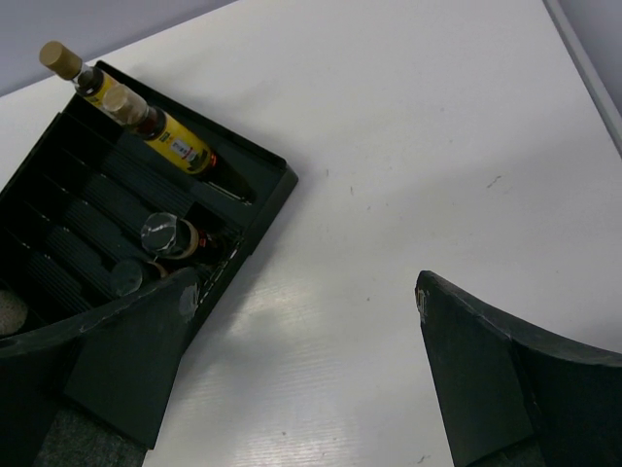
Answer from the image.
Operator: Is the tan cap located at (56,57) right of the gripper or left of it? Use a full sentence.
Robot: The tan cap located at (56,57) is positioned to the gripper's left.
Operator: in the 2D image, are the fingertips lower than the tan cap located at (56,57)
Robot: Yes.
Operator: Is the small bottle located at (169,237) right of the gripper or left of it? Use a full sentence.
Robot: The small bottle located at (169,237) is positioned to the gripper's left.
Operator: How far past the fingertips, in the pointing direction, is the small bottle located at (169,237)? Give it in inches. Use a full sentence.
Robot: The approach-axis offset between the TCP and the small bottle located at (169,237) is 5.3 in.
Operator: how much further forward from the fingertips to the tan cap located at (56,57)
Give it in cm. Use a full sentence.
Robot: In the pointing direction, the distance still to close between the jaws and the tan cap located at (56,57) is 28.7 cm.
